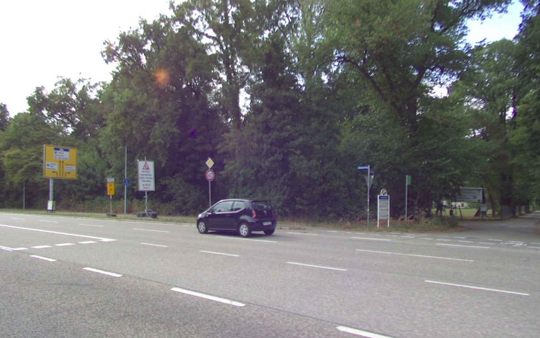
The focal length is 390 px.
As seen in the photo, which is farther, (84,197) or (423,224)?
(84,197)

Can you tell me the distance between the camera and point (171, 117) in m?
30.7

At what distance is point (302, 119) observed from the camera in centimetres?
2564

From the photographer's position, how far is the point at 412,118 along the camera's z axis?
1032 inches

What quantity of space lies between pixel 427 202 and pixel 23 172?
4604cm

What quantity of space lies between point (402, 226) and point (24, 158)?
46933mm

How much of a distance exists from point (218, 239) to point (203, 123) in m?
21.8

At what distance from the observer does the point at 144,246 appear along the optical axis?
39.1ft

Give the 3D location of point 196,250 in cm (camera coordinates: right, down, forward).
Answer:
(-209, 226, 1088)

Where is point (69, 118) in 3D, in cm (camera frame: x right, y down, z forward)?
(-3136, -764, 5926)

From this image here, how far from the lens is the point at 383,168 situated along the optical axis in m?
23.0

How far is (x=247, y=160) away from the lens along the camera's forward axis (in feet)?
83.0

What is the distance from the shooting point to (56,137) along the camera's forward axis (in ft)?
172

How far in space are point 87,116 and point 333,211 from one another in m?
44.3

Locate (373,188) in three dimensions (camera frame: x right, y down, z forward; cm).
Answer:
(667, 121, 2542)

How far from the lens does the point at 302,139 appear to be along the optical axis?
75.8 ft

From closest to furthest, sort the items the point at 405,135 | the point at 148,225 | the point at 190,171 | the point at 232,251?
the point at 232,251
the point at 148,225
the point at 405,135
the point at 190,171

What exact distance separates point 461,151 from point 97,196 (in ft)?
117

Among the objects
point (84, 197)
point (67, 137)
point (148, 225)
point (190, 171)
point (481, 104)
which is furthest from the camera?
point (481, 104)

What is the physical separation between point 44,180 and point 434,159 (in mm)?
41630

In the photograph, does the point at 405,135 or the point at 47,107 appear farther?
the point at 47,107

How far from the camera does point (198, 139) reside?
3401cm

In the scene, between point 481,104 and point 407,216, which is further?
point 481,104
